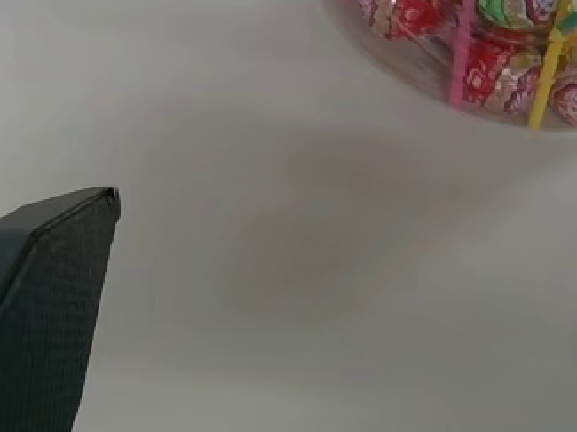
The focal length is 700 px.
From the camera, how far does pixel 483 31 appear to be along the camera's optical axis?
180 millimetres

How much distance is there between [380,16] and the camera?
7.53 inches

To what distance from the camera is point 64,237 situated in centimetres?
8.1

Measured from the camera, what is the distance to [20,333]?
0.069m

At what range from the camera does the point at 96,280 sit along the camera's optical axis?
9.4 cm

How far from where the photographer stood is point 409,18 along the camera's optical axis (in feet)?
0.609

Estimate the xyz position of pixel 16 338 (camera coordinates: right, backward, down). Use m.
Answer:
(-0.026, -0.068, 0.012)

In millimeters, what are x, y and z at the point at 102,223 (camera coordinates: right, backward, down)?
(-25, -97, 1)

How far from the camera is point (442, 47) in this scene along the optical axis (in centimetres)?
18.9

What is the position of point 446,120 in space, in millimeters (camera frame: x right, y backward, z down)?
(48, -212, -30)

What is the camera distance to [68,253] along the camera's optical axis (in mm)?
82

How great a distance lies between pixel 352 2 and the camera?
197 mm
